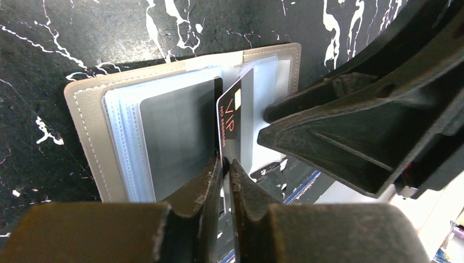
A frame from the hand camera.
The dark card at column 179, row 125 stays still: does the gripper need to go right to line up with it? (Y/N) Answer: N
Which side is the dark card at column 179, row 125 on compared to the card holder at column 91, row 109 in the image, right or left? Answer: Right
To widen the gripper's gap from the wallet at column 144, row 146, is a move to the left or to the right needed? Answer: Right
